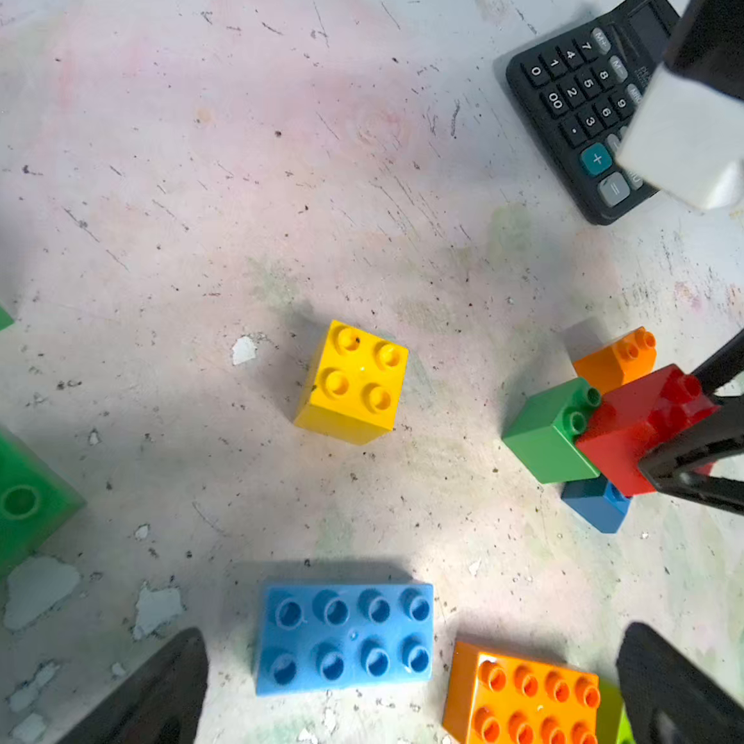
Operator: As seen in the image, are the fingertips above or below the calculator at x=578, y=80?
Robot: Below.
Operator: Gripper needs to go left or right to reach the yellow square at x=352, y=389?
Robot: Left.
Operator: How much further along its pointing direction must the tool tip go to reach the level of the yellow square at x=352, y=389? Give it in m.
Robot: 0.071 metres.
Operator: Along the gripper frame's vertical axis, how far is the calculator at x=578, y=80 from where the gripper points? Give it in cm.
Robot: Up 12.9 centimetres.
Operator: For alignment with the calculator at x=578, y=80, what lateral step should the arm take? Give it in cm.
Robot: Right 10.9 centimetres.
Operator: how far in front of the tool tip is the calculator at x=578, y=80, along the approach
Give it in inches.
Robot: 10.9 inches.
